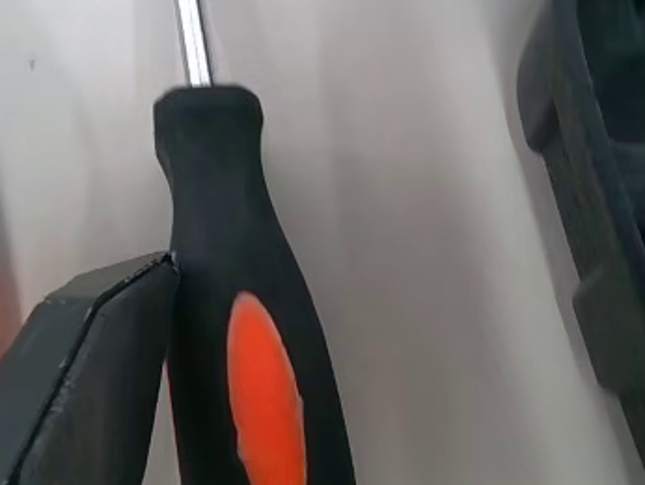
### Who is nearer to the camera, the surface at (323, 217) or the surface at (302, 431)? Answer in a sentence.
The surface at (302, 431) is nearer.

### Let me know the depth of the surface at (204, 125). Tell me briefly.
Estimated at 11.4 cm.

### Tell me if the surface at (480, 353) is beyond 20 cm from the camera. (Y/N)
N

### From the camera, how far is the surface at (465, 163)? Tell me briefly.
Approximately 13.4 cm.

